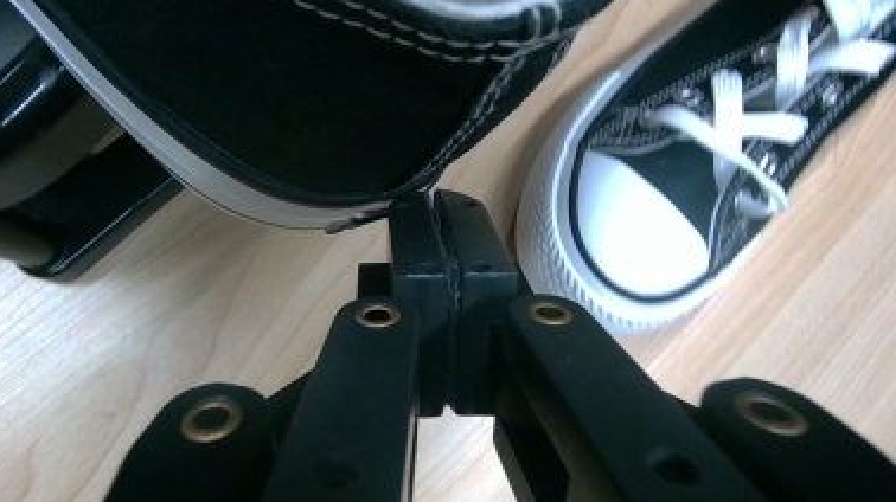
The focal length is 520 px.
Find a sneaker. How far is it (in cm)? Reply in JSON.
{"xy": [676, 152], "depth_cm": 19.0}
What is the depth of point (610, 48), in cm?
25.2
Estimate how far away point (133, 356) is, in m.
0.202
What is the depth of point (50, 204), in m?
0.194
